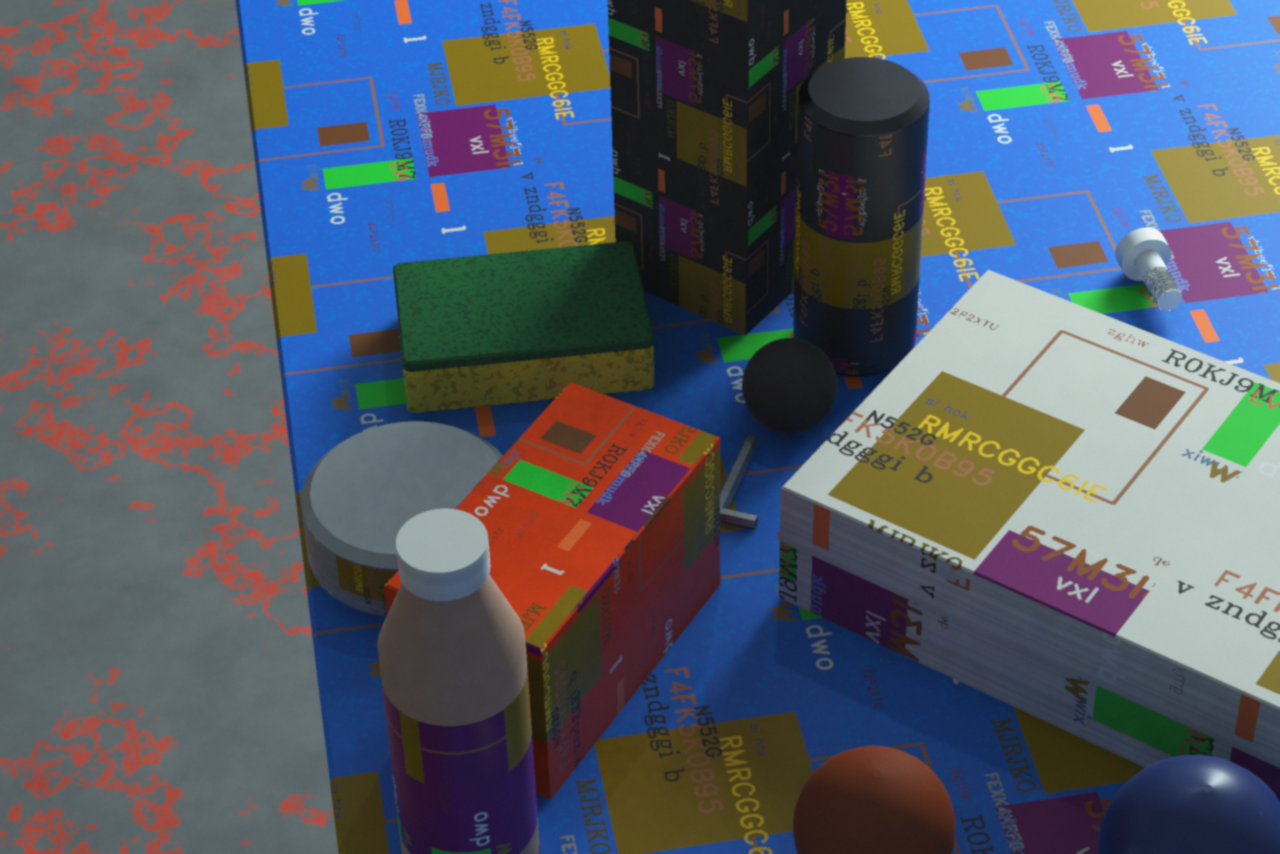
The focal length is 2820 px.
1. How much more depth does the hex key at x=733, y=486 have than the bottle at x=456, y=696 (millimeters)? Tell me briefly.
About 222 mm.
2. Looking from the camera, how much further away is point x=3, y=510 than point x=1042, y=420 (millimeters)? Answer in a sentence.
It's 1072 mm deeper.
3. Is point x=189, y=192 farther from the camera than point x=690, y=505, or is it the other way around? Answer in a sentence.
Point x=189, y=192 sits farther back.
